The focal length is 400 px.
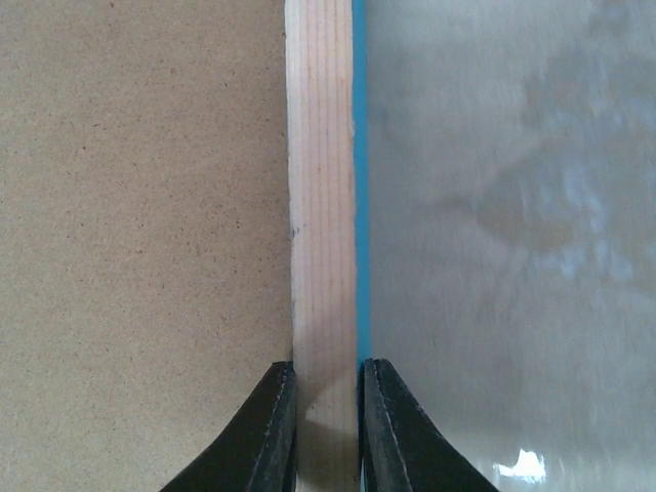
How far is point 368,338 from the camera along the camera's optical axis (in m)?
0.094

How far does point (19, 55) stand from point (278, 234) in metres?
0.099

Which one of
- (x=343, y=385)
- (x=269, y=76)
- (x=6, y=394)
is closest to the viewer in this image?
(x=343, y=385)

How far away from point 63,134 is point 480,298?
12.7cm

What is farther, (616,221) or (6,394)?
(6,394)

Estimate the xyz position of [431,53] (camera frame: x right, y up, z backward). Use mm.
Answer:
(25, 45, -95)

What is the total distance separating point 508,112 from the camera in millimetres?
93

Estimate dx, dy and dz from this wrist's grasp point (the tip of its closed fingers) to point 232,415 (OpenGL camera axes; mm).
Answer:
(-27, -14, -14)

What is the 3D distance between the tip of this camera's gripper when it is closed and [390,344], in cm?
1.8

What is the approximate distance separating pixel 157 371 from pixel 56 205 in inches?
2.33

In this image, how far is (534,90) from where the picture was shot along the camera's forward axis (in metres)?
0.091

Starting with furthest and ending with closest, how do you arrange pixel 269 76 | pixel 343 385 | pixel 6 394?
pixel 6 394 > pixel 269 76 > pixel 343 385

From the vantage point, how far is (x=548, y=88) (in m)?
0.091

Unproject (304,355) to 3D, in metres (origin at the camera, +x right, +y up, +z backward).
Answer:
(-0.005, -0.023, -0.083)

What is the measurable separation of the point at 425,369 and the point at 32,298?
0.396 ft

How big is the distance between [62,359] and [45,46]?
0.095 meters

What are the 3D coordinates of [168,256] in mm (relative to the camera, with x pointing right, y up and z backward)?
(-45, -4, -113)

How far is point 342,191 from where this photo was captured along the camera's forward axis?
0.083 metres

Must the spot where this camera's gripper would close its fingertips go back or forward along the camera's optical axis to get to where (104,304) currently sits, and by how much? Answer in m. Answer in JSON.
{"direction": "forward", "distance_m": 0.023}

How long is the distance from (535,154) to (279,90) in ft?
0.211

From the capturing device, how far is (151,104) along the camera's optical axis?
11.2 centimetres

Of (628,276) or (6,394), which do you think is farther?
(6,394)

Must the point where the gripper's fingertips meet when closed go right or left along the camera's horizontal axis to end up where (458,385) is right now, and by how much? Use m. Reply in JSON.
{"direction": "right", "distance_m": 0.031}

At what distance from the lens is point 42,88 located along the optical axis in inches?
4.72

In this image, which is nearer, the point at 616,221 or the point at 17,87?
the point at 616,221

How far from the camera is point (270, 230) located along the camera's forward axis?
105mm

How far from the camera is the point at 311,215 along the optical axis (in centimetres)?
8.4
